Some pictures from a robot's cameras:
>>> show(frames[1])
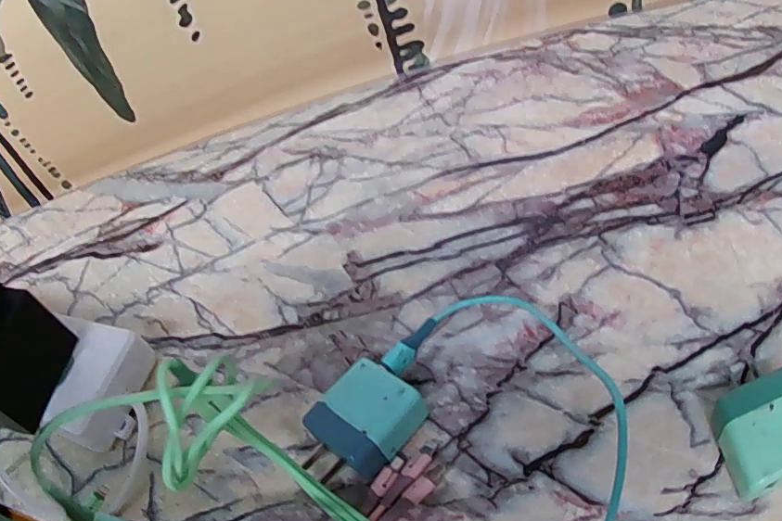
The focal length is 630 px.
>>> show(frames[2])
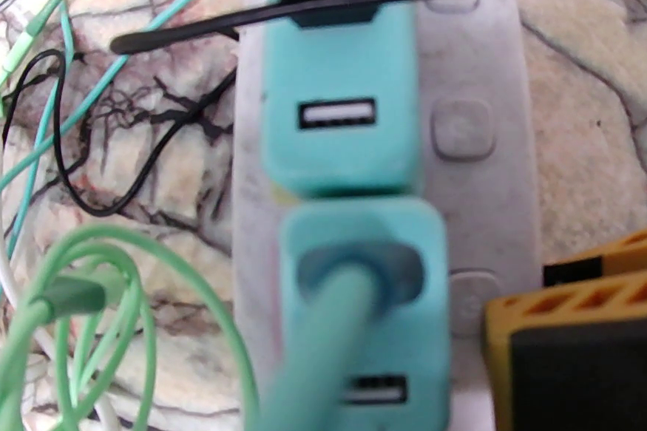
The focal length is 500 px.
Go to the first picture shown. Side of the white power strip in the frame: left.
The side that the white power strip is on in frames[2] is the right.
